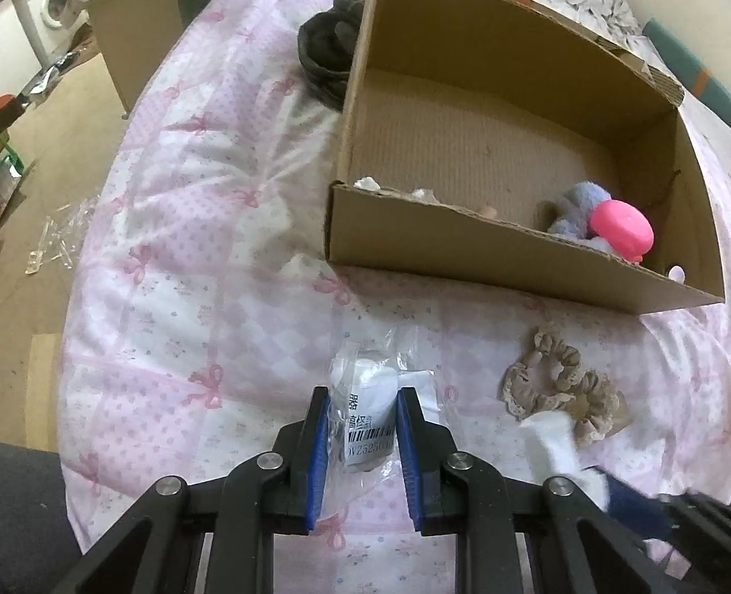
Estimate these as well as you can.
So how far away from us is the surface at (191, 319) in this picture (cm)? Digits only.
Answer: 16.8
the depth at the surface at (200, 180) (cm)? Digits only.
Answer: 20.5
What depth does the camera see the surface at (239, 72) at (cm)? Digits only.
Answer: 24.0
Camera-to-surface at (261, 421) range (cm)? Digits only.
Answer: 15.6
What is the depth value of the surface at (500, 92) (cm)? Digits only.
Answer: 24.0
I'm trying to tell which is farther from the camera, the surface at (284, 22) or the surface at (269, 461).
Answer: surface at (284, 22)
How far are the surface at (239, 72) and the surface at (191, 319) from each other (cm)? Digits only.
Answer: 22.7
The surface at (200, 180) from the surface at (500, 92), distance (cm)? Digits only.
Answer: 25.4
